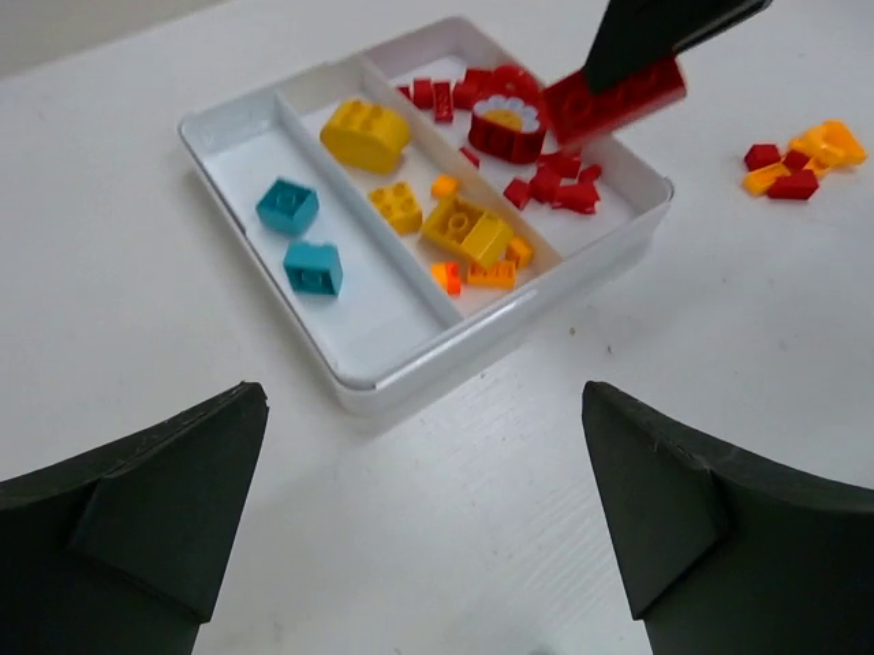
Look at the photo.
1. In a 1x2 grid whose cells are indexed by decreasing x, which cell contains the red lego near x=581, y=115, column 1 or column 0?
column 0
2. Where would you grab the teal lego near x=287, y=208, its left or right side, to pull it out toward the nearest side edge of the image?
left
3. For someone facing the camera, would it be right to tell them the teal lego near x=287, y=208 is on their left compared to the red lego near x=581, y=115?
no
